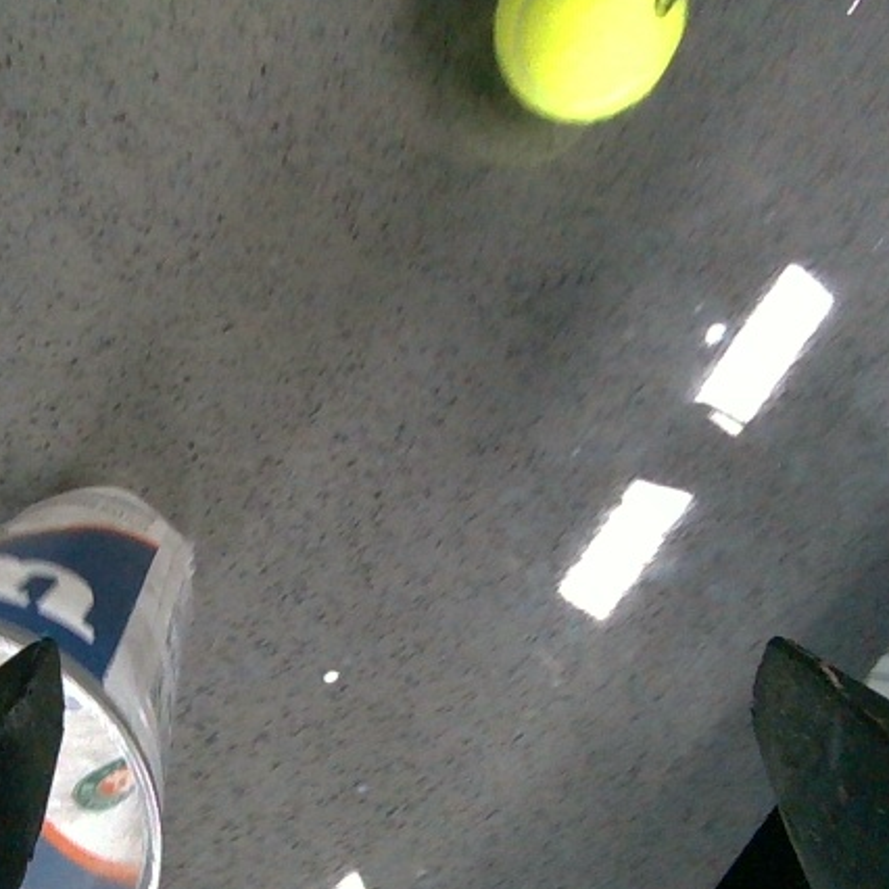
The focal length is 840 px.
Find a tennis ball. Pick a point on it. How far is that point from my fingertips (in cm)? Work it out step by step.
Where the fingertips would meet: at (399, 673), depth ≈ 10.2 cm
Tennis ball: at (581, 49), depth ≈ 27.1 cm
Forward = object depth - fingertip depth = 27.1 - 10.2 = 16.9 cm
Right of the fingertips ≈ 7.4 cm
Down from the fingertips ≈ -16.9 cm
Total distance = √(forward² + right² + down²) = √(16.9² + 7.4² + (-16.9)²) = 25.0 cm
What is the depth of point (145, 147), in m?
0.315
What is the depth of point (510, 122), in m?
0.331
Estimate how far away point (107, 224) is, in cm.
31.6
